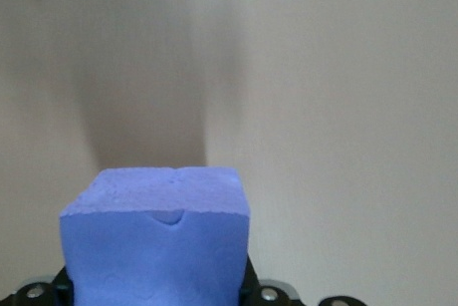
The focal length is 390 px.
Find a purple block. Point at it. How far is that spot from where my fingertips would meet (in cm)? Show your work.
Where the fingertips would meet: pixel (164, 270), depth ≈ 16.4 cm
Purple block: pixel (155, 235), depth ≈ 11.4 cm
Forward = object depth - fingertip depth = 11.4 - 16.4 = -5.0 cm
Right of the fingertips ≈ 0.1 cm
Down from the fingertips ≈ -2.9 cm
Total distance = √(forward² + right² + down²) = √((-5.0)² + 0.1² + (-2.9)²) = 5.8 cm
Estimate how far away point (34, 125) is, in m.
0.224
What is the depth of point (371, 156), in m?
0.226
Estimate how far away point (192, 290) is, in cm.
11.6
